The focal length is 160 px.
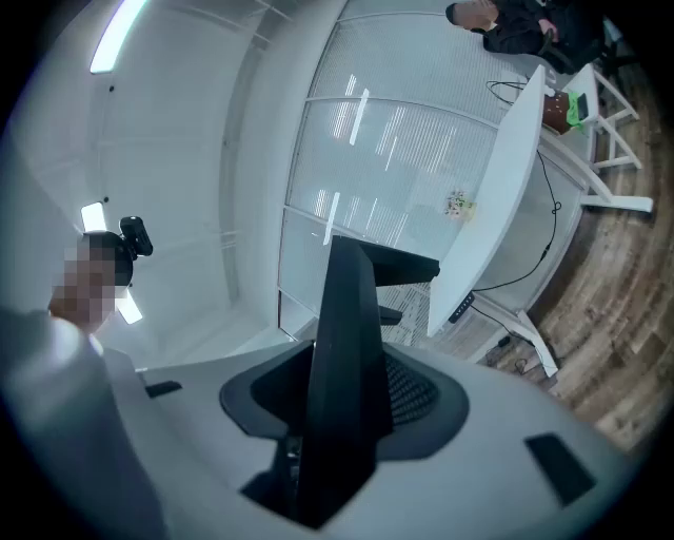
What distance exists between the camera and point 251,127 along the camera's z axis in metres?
1.438

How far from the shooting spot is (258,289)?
2.238m

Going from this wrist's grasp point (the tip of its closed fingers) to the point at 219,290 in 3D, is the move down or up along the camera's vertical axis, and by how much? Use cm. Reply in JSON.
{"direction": "down", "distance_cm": 36.7}

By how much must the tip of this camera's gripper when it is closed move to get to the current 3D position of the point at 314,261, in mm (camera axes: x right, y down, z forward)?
(-242, -91, 1428)

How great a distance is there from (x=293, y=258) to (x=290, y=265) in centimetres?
10.3

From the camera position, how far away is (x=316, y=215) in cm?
138.0

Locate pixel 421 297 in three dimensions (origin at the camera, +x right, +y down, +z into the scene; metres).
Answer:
(0.616, 0.249, 1.114)

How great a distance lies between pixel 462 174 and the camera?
76.9cm

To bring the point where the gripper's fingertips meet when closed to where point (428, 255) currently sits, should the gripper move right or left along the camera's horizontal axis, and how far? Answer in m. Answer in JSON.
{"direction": "right", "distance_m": 0.623}

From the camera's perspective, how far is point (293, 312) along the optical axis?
2.099 meters

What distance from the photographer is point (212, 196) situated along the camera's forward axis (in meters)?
1.594

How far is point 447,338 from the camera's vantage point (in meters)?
1.120

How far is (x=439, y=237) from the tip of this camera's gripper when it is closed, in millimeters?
1110

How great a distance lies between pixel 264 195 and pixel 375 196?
49.02 inches

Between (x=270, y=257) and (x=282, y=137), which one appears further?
(x=270, y=257)

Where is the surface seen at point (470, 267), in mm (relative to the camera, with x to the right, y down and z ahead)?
(481, 9, 495)

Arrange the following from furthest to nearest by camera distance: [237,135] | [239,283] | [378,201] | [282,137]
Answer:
[239,283]
[237,135]
[282,137]
[378,201]

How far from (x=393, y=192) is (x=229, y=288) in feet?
9.287

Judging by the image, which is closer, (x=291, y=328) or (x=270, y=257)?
(x=270, y=257)

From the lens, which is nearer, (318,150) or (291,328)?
(318,150)

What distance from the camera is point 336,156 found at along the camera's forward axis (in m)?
1.137

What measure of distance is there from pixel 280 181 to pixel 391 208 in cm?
111.5

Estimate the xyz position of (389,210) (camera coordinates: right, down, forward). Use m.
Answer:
(0.348, -0.387, 1.074)

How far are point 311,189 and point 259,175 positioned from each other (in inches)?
30.74

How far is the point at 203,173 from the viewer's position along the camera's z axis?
1379mm

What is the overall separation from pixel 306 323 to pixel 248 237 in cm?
141.6

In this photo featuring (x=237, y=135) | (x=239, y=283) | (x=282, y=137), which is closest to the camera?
(x=282, y=137)
